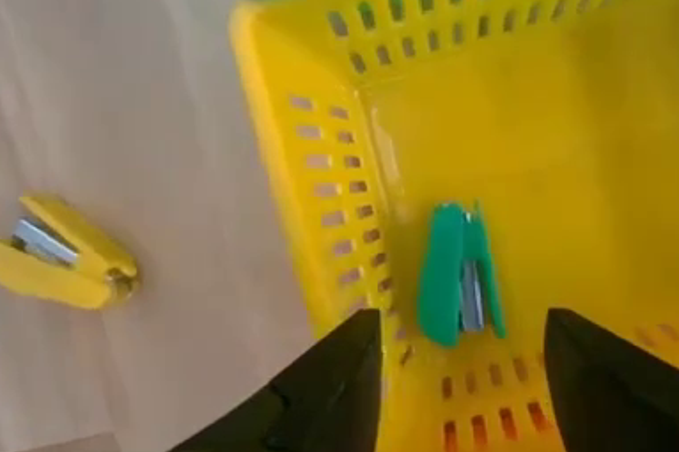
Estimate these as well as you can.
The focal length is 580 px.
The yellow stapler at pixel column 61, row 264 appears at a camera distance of 17 cm.
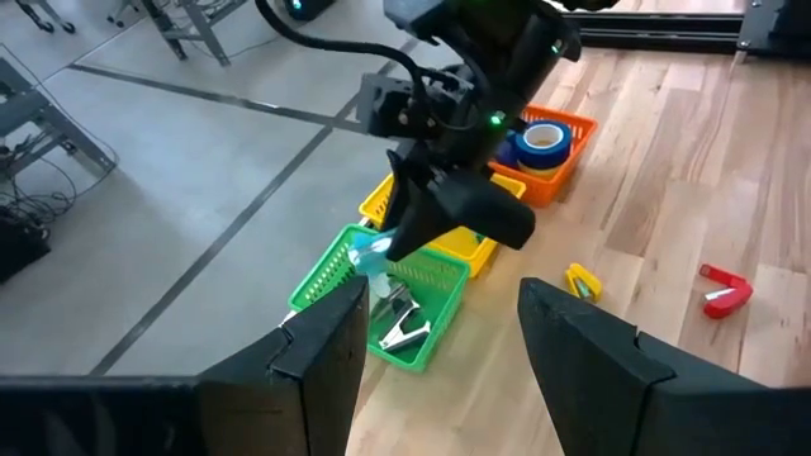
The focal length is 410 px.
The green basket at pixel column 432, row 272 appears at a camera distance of 43 cm.
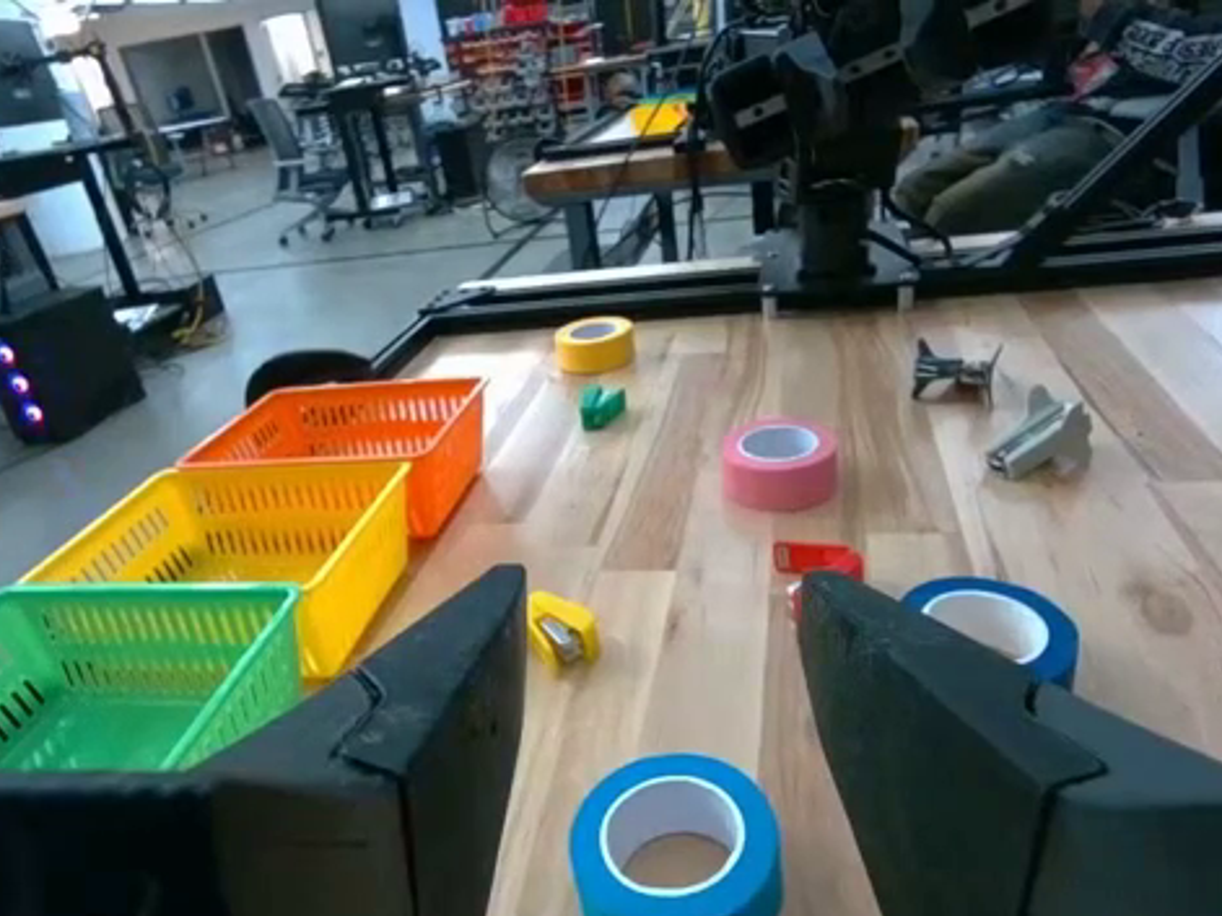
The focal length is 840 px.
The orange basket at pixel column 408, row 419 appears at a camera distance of 54 cm.
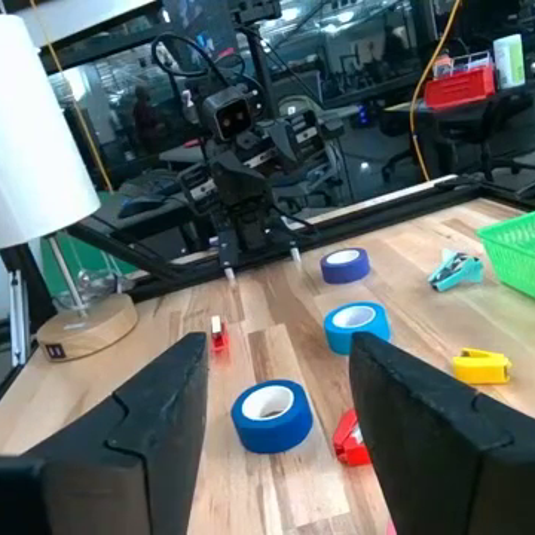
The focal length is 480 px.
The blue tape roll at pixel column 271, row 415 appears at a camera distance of 39 cm.
